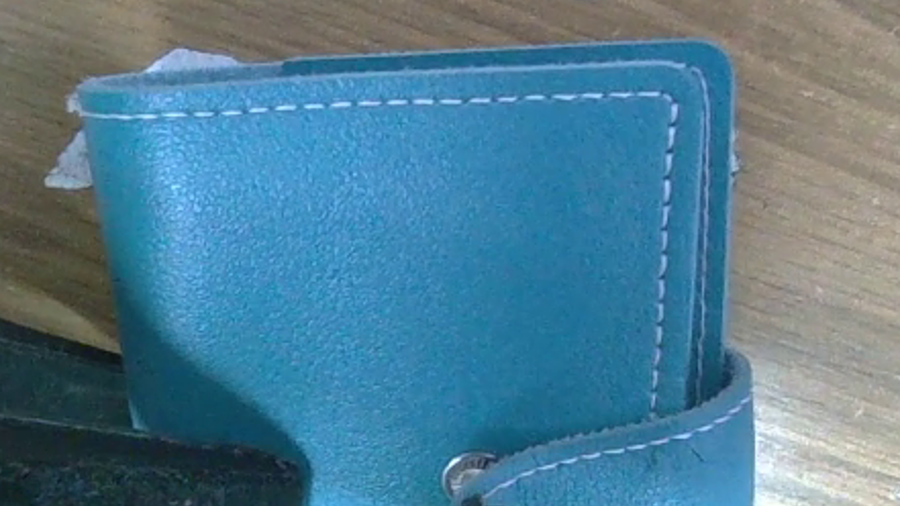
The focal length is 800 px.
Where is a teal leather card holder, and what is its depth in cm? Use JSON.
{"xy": [421, 276], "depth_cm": 9.5}
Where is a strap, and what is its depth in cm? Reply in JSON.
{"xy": [652, 490], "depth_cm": 9.8}
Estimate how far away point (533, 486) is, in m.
0.10
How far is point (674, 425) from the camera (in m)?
0.10
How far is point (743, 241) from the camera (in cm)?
11.0
